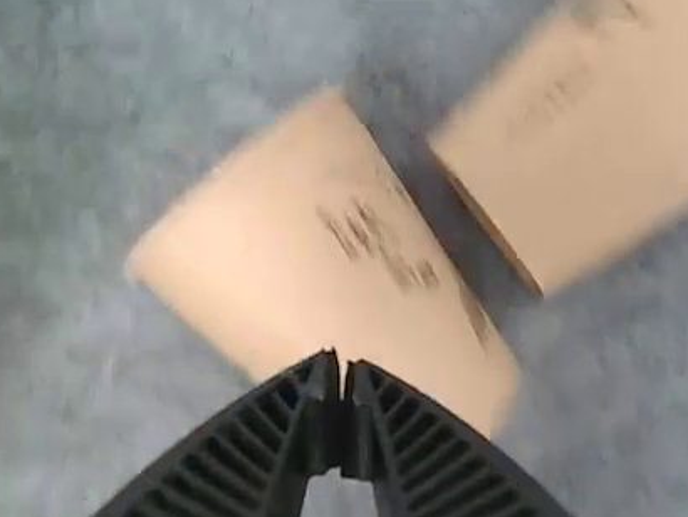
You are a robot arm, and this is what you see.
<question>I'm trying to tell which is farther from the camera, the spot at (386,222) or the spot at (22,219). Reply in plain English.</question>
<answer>Probably the spot at (22,219).</answer>
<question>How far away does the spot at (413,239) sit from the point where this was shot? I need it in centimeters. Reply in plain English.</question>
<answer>18.9 cm from the camera.</answer>
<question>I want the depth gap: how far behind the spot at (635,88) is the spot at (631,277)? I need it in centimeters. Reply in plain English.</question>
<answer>It's 5.4 cm deeper.</answer>
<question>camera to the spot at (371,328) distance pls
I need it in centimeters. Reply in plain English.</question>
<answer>Somewhere near 17.9 cm.</answer>
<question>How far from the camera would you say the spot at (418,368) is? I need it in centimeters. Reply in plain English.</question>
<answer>18.2 cm, roughly.</answer>
